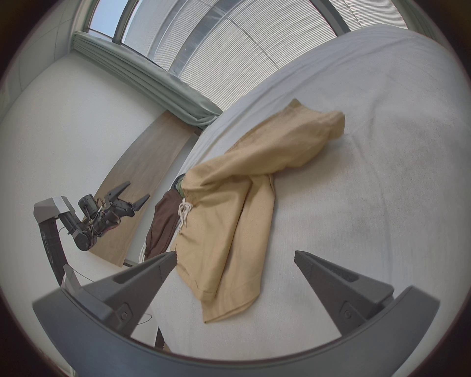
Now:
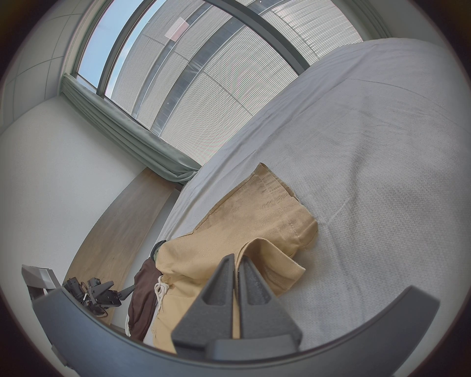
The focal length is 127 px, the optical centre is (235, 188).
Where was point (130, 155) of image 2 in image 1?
[149, 99]
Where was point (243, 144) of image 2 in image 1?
[274, 88]
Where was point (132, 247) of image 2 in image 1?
[151, 184]
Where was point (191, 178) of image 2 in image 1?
[212, 121]
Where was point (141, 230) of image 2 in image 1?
[160, 169]
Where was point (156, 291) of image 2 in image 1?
[180, 211]
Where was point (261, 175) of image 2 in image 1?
[295, 108]
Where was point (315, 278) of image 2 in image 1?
[342, 166]
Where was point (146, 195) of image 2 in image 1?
[166, 137]
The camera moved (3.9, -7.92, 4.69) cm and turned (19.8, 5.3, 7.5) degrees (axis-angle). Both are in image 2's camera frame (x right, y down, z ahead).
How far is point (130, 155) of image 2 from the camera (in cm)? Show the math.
Match in image 1: (149, 99)
Lens distortion: too large to triangulate
Depth by eye ~ 112.8 cm
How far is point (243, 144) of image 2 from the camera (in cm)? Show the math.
Match in image 1: (274, 88)
Lens distortion: too large to triangulate
Depth by eye ~ 54.2 cm
